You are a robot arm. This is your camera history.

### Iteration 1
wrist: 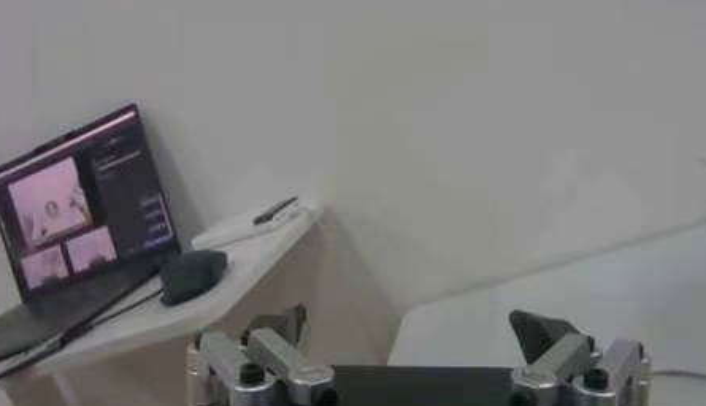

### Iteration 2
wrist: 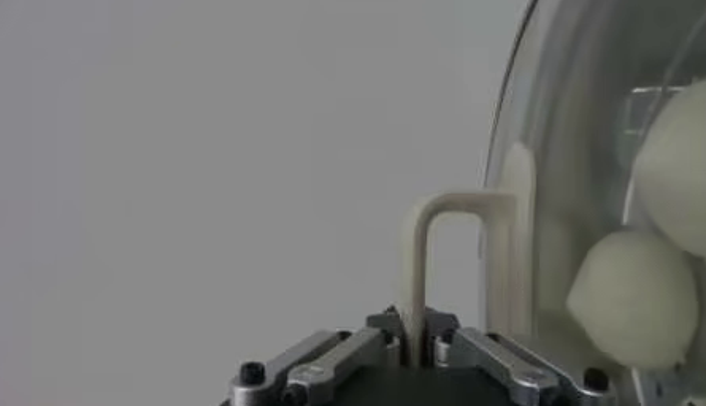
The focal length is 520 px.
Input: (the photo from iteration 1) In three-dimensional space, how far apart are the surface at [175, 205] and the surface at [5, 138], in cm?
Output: 34.0 cm.
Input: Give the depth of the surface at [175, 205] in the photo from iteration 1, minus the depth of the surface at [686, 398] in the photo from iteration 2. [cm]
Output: 65.5 cm.
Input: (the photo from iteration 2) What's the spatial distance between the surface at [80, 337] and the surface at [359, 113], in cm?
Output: 33.4 cm.
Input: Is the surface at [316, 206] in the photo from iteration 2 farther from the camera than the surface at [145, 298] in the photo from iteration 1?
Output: No.
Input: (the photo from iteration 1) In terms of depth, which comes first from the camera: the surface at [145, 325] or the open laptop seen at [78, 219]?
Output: The surface at [145, 325].
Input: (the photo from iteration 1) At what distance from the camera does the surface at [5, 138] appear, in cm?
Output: 95.1 cm.
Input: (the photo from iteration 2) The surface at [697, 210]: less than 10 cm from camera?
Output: No.
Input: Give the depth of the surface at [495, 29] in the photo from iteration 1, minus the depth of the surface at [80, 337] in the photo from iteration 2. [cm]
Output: 16.5 cm.
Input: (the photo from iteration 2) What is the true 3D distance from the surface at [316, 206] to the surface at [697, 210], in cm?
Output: 35.5 cm.
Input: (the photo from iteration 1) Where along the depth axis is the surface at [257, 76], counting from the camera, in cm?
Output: 78.6 cm.
